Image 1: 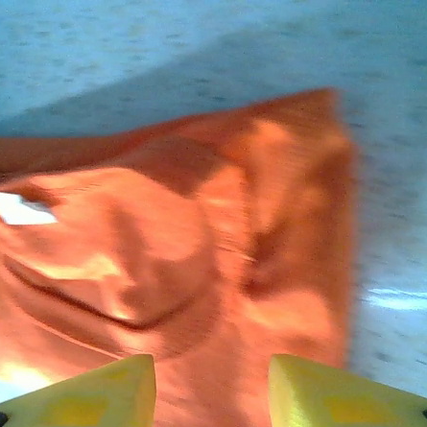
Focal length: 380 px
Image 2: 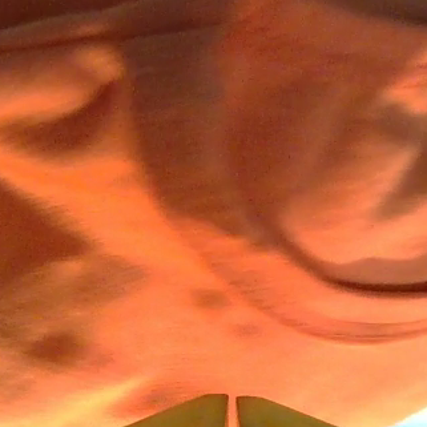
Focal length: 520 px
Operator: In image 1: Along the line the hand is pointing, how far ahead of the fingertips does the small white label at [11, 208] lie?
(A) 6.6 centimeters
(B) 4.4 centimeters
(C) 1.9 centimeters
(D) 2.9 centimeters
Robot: A
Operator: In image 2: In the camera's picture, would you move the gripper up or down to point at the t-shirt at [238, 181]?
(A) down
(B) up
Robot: B
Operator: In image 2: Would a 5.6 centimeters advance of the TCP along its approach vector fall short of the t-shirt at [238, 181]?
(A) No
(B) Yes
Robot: A
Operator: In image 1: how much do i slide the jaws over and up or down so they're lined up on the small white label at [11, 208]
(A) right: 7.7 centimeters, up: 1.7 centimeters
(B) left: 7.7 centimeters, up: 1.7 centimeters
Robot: B
